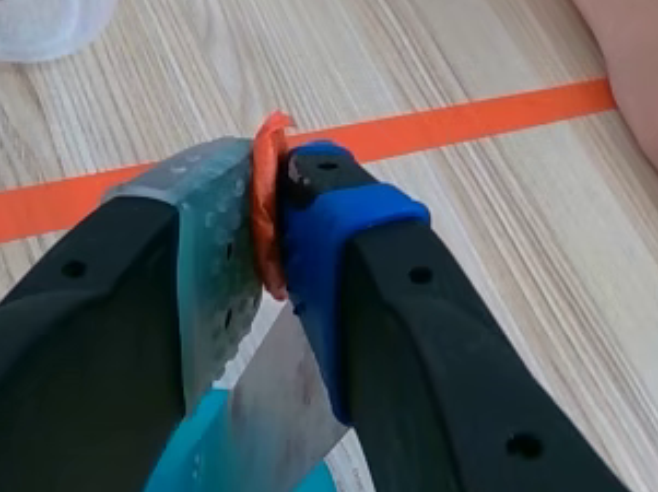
Q: If I'm looking through this camera, how far away is the surface at (173,66) (inches)? Return JSON.
A: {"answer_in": 14.3}
Q: If I'm looking through this camera, how far away is the surface at (468,84) (inches)? Return JSON.
A: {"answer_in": 16.4}
Q: If I'm looking through this camera, how far away is the surface at (353,123) (inches)? Return JSON.
A: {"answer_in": 15.0}
